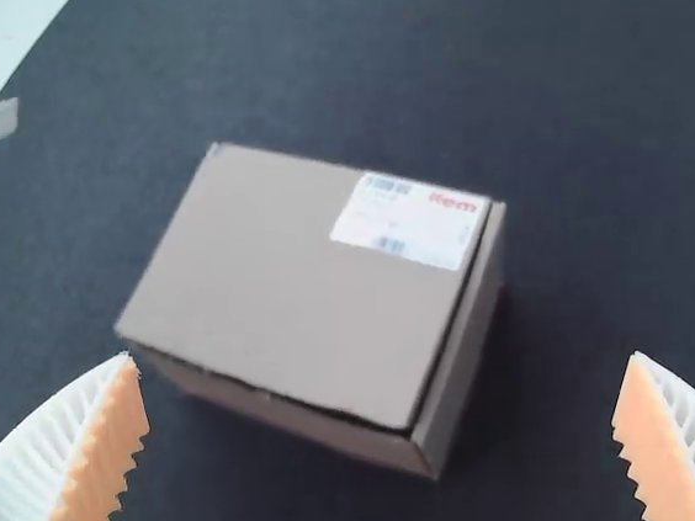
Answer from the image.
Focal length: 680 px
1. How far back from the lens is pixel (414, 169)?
Roughly 46.5 centimetres.
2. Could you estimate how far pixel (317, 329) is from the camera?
Roughly 32.4 centimetres.
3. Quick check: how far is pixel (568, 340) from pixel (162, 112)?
Roughly 37.9 centimetres.
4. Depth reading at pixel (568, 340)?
Roughly 38.5 centimetres.
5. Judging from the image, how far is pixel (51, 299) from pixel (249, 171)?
Roughly 22.3 centimetres.
